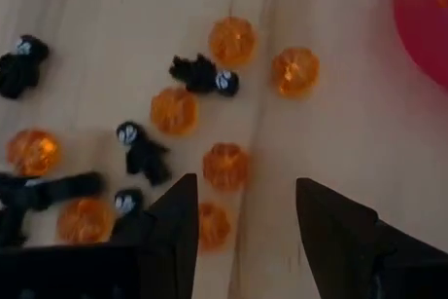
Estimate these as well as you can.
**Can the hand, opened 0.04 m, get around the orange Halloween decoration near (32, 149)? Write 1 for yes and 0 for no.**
1

